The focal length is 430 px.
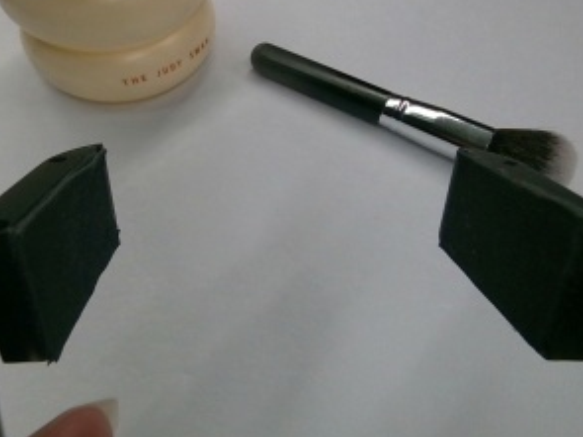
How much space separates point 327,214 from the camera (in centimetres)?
19.7

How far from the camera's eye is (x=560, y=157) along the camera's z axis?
7.61 inches

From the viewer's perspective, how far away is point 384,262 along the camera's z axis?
188 millimetres

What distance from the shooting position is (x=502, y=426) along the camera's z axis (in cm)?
15.9

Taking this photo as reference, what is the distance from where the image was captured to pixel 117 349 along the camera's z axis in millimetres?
158

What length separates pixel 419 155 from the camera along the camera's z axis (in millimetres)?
220

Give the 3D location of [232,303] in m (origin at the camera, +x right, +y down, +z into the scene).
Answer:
(-0.024, 0.034, 0.171)

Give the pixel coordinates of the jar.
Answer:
(105, 28)

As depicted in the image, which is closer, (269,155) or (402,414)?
(402,414)

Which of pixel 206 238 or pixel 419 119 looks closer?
pixel 206 238

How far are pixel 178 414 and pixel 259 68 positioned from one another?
0.175 meters

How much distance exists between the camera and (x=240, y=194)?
0.650ft

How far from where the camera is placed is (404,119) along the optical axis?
0.213 metres

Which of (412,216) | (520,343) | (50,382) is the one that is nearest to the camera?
(50,382)

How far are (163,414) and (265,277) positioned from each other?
6.4 centimetres

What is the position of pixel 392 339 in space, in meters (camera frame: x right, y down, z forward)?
(0.039, 0.047, 0.171)

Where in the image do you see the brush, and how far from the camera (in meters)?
(410, 111), 0.213 meters

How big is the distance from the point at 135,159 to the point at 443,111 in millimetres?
150
